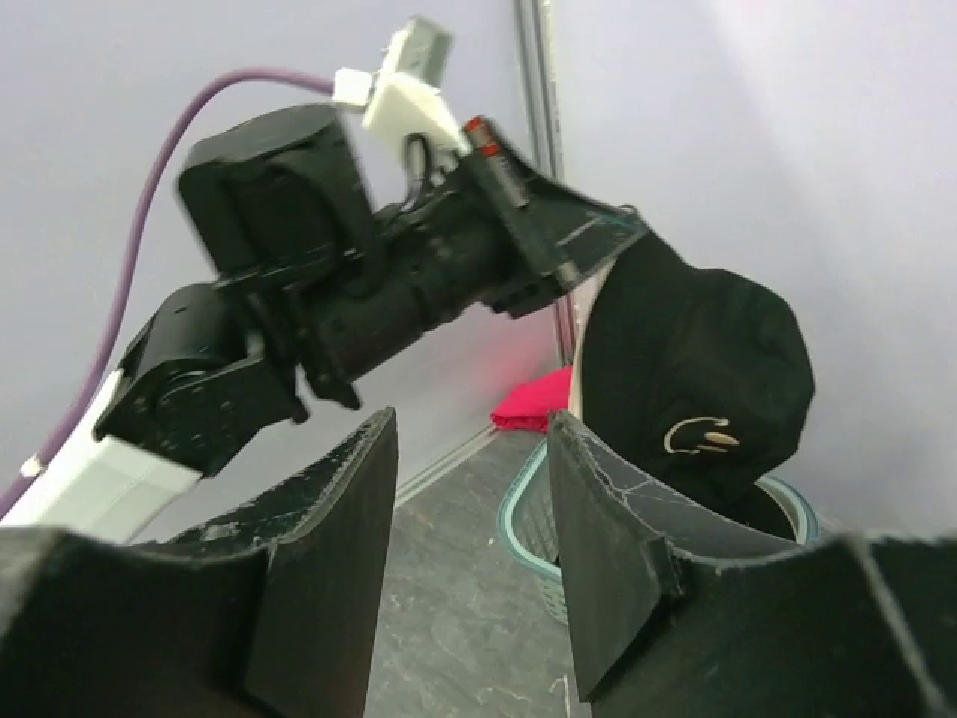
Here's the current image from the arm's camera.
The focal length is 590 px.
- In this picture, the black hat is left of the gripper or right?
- Right.
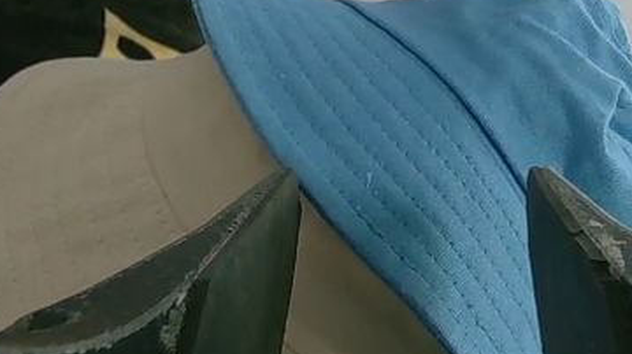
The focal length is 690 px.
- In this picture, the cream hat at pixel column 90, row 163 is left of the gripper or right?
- Left.
